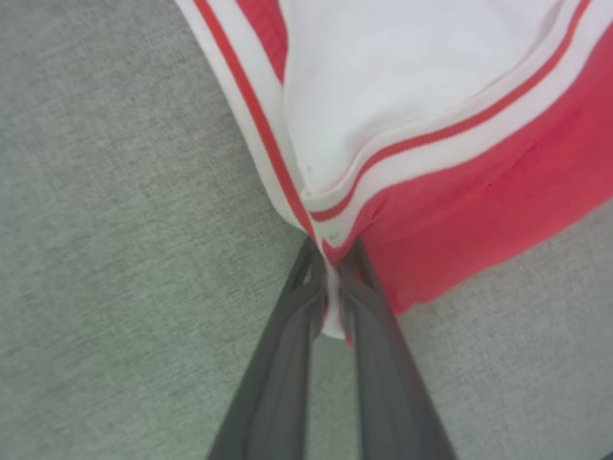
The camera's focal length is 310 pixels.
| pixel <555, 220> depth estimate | 105 millimeters |
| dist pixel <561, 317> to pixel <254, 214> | 128 millimeters |
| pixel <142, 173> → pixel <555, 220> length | 144 millimeters |
